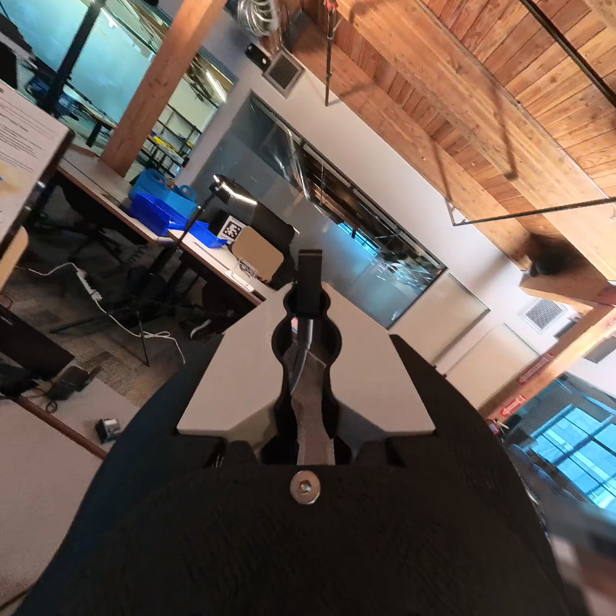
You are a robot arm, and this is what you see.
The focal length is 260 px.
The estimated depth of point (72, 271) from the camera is 6.9 feet.
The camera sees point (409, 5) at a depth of 6.9 feet.
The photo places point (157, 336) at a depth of 7.2 feet.
